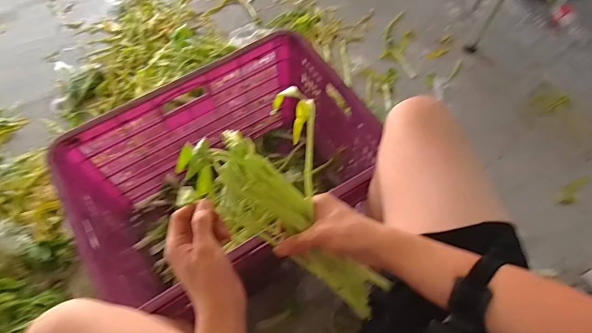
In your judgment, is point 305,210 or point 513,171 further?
point 513,171

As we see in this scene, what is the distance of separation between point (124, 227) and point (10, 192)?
0.384 metres

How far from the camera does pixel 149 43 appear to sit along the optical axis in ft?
4.659

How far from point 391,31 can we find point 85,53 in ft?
3.624

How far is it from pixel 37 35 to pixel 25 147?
0.483 m

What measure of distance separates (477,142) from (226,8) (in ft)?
3.392

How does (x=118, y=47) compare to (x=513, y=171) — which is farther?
(x=118, y=47)

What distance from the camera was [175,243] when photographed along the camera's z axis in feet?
1.509

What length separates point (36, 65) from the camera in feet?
4.552

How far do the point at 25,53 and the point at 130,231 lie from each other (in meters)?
0.862

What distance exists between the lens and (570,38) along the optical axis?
134.4 centimetres

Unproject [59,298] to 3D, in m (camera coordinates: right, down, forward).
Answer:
(-0.607, 0.338, 0.988)

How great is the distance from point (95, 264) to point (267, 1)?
119.1cm

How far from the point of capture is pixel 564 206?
1.118 m

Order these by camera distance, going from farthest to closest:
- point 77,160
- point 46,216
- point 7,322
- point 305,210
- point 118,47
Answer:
point 118,47
point 46,216
point 7,322
point 77,160
point 305,210

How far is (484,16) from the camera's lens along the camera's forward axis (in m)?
1.395

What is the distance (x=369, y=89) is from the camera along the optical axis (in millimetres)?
1325

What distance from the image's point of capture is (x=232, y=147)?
0.534 meters

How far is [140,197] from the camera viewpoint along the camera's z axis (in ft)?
3.638

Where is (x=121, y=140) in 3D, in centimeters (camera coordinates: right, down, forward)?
(-40.0, -6.0, 89.0)

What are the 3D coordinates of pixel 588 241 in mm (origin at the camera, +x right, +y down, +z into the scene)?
(772, 198, 1053)

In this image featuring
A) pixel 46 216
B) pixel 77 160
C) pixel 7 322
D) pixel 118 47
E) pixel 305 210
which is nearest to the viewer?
pixel 305 210
